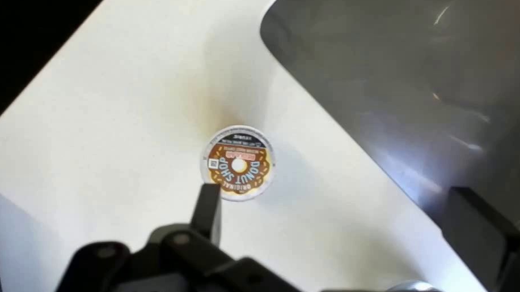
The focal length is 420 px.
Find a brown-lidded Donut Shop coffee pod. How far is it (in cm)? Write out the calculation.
Pixel: (237, 157)
Opposite edges: (212, 138), (266, 188)
Size in pixels = √((266 − 212)² + (188 − 138)²) = 74 px
Actual size ≈ 4.6 cm
Depth = focal length × actual size / size in pixels = 420 × 4.6 / 74 = 26.1 cm
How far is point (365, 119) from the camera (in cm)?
48.8
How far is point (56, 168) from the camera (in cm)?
29.9
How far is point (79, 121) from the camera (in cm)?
29.2
